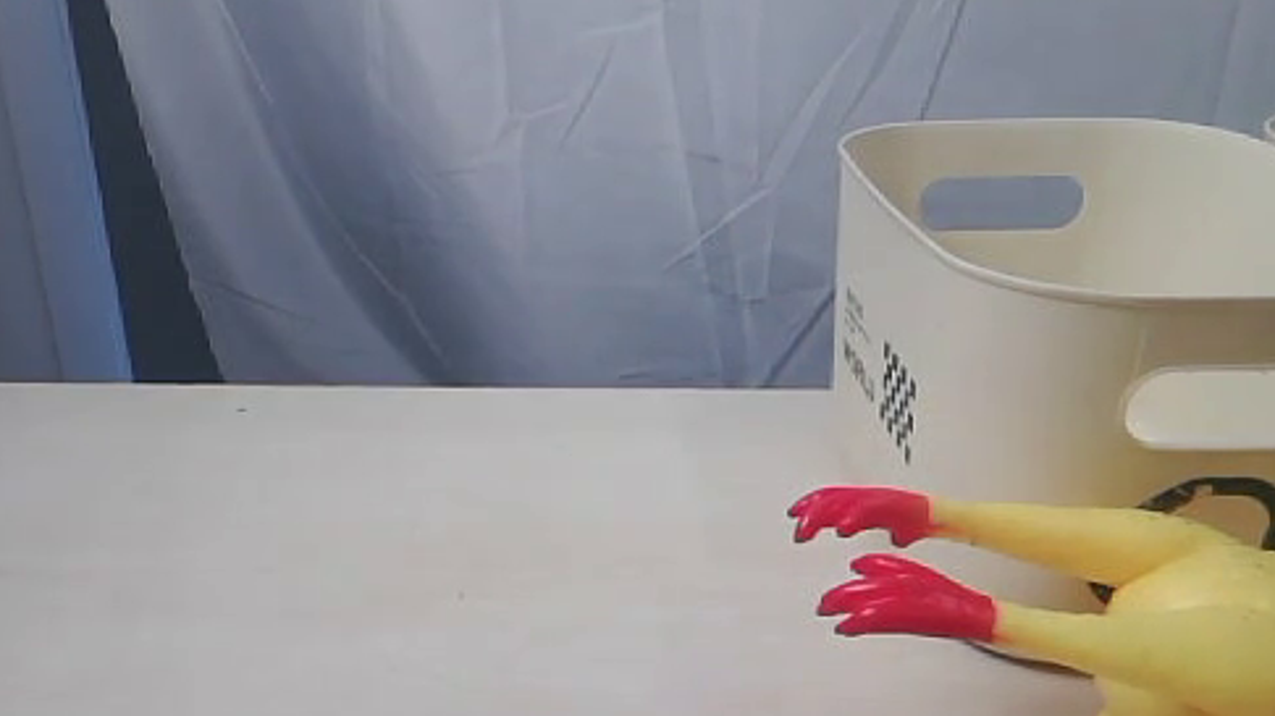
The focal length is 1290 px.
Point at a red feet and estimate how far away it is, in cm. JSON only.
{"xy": [898, 596], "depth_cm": 35.3}
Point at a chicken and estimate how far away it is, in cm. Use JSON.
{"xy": [1202, 654], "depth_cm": 35.1}
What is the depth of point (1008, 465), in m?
0.43
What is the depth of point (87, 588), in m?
0.53
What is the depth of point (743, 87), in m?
0.77
